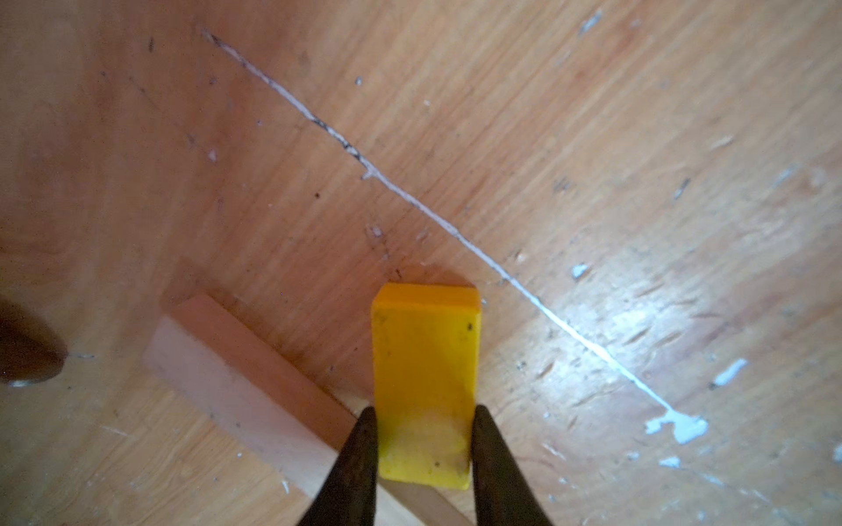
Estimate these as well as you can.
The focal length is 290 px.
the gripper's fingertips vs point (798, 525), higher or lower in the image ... higher
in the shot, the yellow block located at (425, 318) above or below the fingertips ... above
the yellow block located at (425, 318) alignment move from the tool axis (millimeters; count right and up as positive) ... +0, +40
